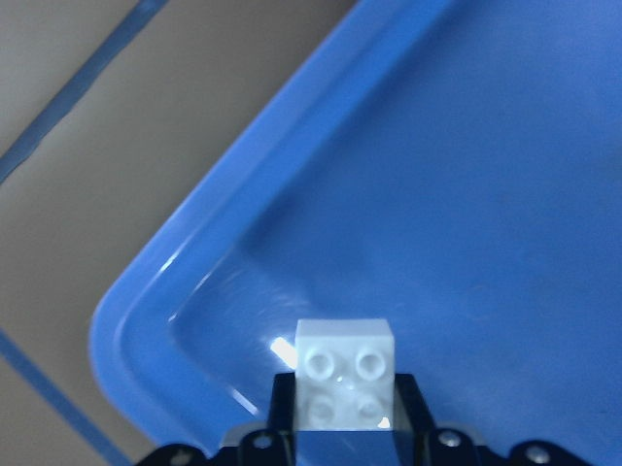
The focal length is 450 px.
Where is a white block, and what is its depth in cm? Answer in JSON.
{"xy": [346, 356], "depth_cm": 14.6}
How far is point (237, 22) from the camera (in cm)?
21.0
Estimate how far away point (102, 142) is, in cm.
21.7
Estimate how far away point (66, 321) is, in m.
0.225
